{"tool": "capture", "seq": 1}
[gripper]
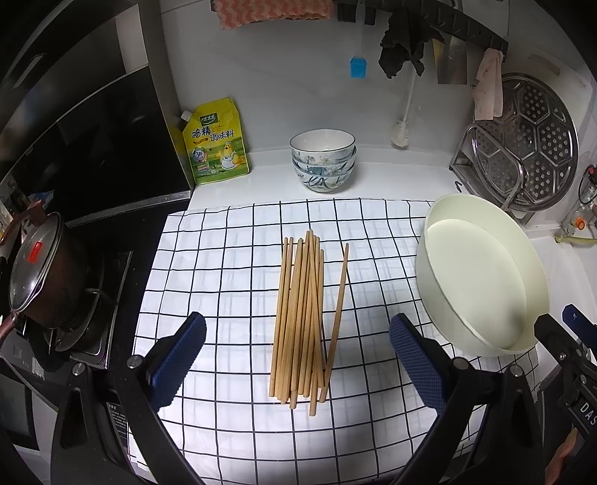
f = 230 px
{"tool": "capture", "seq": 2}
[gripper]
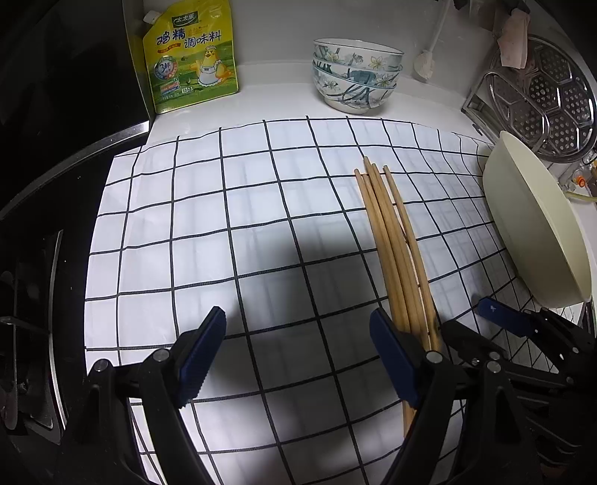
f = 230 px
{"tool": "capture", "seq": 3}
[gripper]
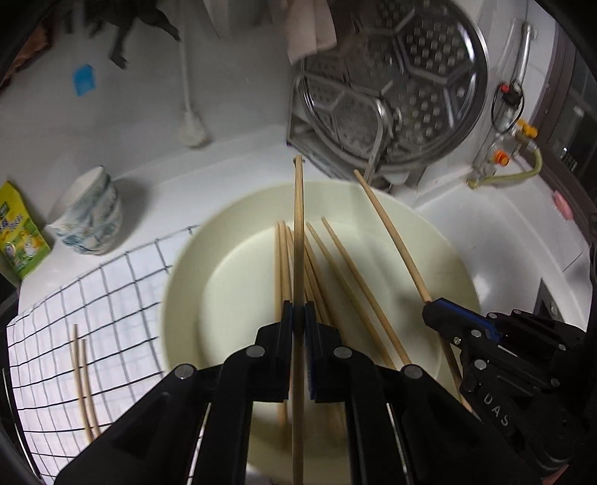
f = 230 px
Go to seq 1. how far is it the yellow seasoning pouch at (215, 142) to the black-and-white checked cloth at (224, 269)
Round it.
27 cm

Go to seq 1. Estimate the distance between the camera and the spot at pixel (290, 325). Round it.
29 cm

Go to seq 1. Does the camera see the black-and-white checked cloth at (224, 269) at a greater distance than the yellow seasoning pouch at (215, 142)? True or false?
false

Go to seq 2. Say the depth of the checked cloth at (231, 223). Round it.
17 cm

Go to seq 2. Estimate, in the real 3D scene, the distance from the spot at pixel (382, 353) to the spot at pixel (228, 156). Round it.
20 cm

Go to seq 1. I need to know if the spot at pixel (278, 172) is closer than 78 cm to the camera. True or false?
true

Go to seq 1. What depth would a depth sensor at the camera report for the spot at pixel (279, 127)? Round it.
44 cm

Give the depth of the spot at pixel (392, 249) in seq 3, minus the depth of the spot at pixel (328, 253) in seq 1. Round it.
-8 cm

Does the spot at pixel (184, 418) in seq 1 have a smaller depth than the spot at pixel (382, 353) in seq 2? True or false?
false

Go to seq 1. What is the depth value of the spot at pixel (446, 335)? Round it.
25 cm

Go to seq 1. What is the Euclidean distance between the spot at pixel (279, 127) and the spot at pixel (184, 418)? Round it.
54 cm

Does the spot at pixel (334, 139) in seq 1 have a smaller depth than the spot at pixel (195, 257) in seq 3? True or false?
false

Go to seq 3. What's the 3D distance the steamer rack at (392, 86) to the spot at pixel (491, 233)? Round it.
37 cm

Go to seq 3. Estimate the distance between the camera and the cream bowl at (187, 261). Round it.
18 cm

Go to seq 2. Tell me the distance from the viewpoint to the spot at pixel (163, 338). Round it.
13 cm

